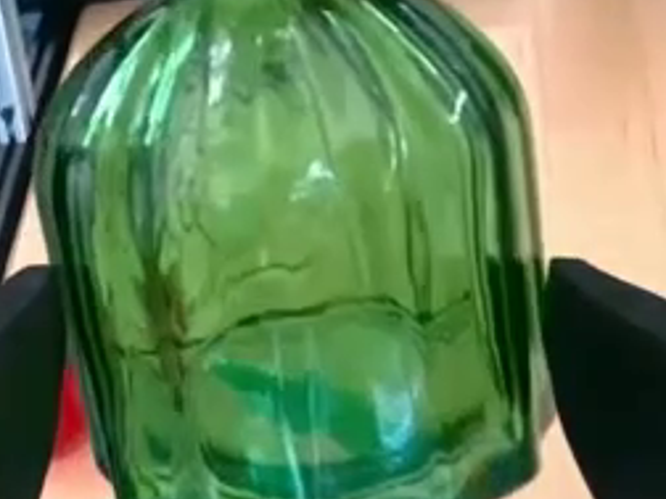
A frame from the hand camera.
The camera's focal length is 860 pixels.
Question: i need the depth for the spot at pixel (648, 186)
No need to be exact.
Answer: 39 cm.

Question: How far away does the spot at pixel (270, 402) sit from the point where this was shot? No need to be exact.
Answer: 9 cm.

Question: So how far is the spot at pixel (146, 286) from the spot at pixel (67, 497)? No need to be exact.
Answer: 33 cm.

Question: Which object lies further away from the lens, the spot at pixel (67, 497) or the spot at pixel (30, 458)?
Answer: The spot at pixel (67, 497).

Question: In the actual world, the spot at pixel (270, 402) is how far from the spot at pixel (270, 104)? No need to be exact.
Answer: 3 cm.

